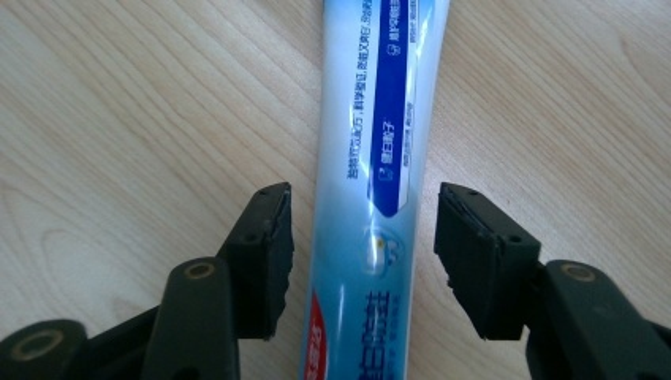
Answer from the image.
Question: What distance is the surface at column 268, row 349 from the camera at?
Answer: around 14.1 cm

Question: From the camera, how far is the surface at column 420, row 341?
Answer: around 14.1 cm

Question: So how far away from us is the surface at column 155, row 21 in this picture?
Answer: around 15.4 cm

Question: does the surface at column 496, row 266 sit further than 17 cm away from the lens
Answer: no

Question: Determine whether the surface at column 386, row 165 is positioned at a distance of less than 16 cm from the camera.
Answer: yes

